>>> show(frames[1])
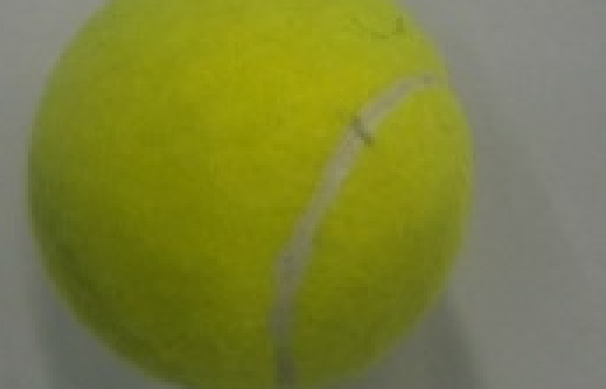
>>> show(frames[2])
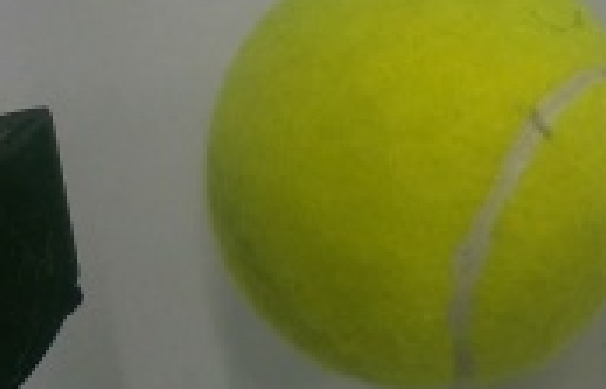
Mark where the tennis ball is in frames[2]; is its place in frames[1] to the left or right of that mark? left
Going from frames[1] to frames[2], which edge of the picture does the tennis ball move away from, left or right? left
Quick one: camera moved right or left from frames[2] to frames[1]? right
